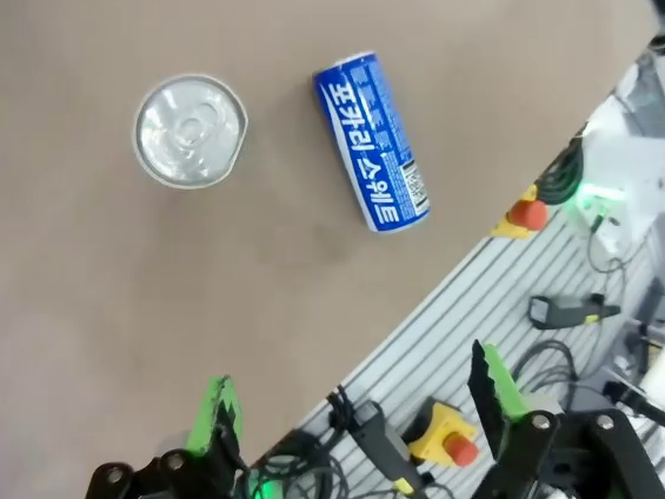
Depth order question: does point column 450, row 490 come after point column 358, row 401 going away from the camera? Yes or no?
Yes.
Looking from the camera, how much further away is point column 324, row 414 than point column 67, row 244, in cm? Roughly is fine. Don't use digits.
Twenty-six centimetres.
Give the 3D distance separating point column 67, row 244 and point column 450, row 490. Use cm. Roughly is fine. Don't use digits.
Seventy-one centimetres.
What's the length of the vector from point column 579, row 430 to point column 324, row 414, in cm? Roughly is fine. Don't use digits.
Forty-nine centimetres.
